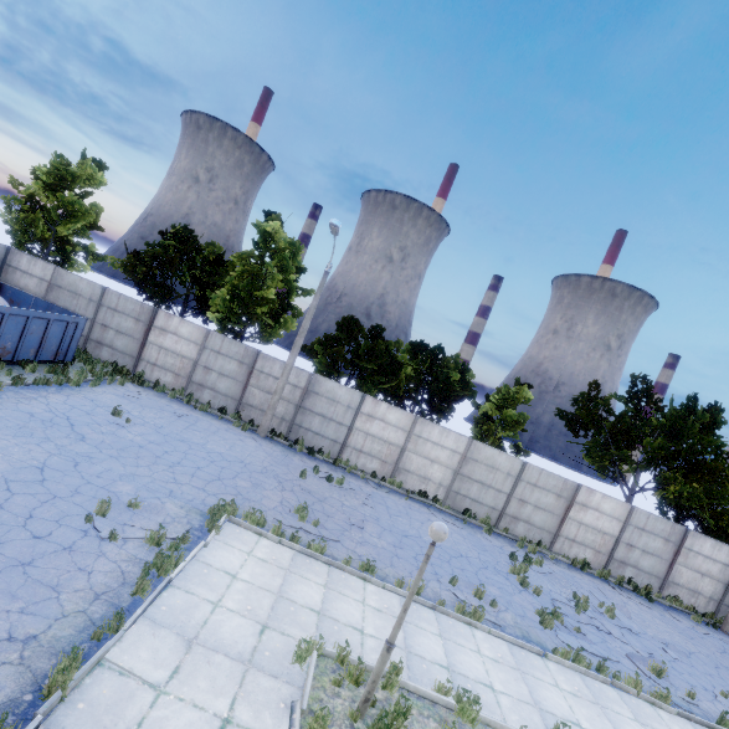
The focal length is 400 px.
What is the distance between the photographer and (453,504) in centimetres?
2018

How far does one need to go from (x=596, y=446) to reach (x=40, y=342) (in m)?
29.6

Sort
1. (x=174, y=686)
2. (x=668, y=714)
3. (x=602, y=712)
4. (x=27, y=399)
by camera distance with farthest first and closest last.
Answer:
(x=27, y=399), (x=668, y=714), (x=602, y=712), (x=174, y=686)

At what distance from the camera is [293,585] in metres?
9.01

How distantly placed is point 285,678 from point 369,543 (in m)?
6.37

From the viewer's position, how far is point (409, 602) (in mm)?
6347

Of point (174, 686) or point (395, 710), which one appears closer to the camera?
point (174, 686)

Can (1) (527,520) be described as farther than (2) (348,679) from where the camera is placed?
Yes

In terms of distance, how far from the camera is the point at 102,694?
5.12 meters

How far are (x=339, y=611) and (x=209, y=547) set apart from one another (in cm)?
334

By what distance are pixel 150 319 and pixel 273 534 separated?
14.5 meters

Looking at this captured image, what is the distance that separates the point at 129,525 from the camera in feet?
28.5

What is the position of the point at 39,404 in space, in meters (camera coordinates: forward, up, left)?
(12.74, -1.32, 10.64)

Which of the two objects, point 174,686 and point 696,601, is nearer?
point 174,686

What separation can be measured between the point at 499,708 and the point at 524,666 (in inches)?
84.8

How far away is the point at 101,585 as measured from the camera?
6.81 m

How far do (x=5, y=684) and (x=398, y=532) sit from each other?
11.5 metres

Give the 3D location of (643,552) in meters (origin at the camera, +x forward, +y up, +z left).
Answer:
(20.00, -9.43, -13.98)

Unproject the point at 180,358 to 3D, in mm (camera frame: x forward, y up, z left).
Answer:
(20440, 290, 9553)

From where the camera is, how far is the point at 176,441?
14369 mm

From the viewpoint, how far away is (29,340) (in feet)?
50.2

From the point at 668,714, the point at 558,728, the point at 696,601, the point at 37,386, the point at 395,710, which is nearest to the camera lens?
the point at 395,710

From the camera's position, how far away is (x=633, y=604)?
17384 millimetres
